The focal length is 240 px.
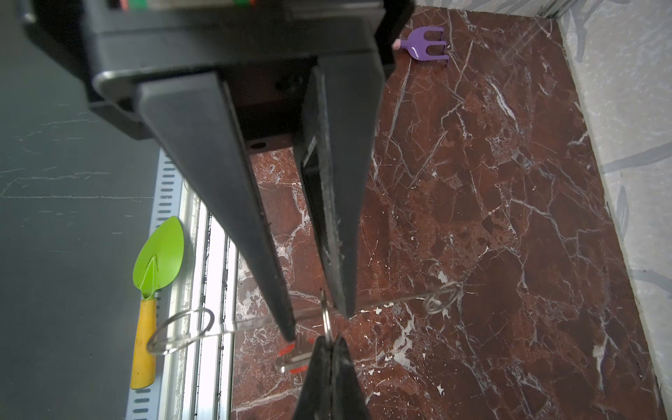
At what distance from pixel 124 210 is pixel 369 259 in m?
0.39

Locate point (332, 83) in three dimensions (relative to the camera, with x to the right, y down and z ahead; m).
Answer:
(0.001, -0.033, 0.065)

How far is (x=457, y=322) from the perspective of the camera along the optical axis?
38.8 cm

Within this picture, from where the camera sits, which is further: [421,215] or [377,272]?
[421,215]

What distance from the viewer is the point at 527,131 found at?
484mm

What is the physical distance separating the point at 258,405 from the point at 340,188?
382mm

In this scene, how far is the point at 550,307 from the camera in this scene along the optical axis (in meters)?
0.41

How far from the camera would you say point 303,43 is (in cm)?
6.3

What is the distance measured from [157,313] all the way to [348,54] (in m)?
0.41

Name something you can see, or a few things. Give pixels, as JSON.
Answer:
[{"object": "thin split ring", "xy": [326, 319]}, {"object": "keys", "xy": [292, 358]}]

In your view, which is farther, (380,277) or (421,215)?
(421,215)

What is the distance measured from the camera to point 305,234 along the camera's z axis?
0.39m

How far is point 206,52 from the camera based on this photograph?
5.6 centimetres

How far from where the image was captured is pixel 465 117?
0.47 metres

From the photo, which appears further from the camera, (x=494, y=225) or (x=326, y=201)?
(x=494, y=225)

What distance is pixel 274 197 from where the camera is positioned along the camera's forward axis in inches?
15.60

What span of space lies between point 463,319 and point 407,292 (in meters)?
0.10

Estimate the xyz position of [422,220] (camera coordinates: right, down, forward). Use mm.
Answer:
(168, 15, 418)
